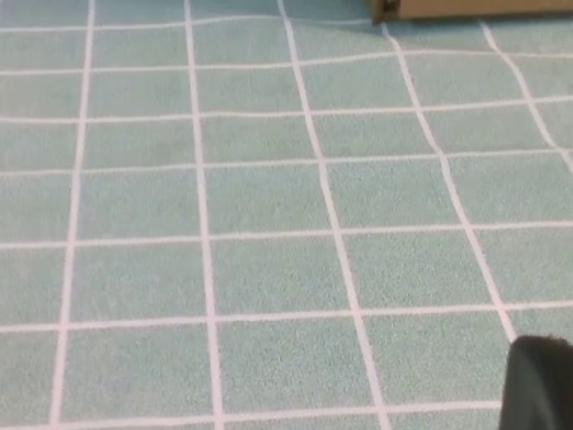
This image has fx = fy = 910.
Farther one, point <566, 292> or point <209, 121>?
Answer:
point <209, 121>
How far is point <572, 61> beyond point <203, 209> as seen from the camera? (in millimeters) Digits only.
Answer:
91
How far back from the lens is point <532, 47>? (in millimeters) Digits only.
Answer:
436
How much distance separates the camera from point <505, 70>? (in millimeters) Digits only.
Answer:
416
